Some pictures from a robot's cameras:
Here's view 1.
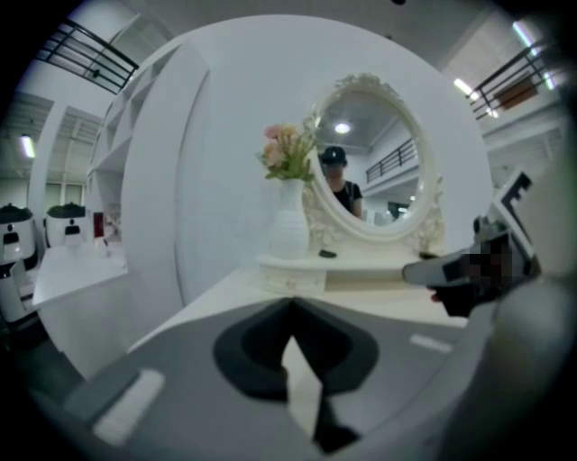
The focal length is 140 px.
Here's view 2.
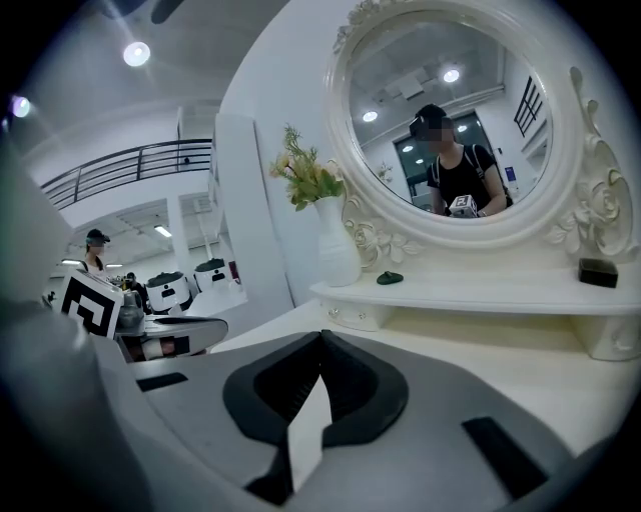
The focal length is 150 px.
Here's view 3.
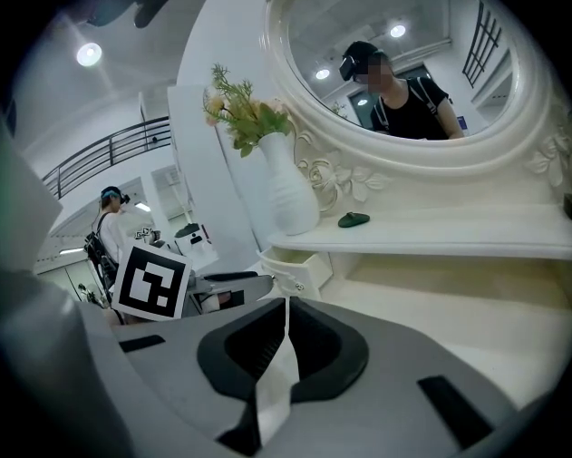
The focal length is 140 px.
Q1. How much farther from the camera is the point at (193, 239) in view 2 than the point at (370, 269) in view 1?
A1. 91.8 inches.

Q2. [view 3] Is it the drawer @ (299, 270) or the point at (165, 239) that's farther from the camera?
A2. The point at (165, 239).

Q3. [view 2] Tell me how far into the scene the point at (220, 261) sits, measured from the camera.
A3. About 68.7 inches.

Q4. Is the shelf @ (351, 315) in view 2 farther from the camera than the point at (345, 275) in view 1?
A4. No.

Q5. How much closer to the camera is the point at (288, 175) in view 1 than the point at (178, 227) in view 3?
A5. 94.7 inches.

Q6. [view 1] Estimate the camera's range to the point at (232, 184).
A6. About 18.8 inches.

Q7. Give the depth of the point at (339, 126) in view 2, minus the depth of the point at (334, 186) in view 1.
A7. -4.1 inches.

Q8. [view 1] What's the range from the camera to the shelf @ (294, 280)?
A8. About 12.5 inches.

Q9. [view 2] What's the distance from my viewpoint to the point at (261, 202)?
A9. About 31.2 inches.

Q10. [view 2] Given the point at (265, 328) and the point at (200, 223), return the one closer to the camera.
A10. The point at (265, 328).

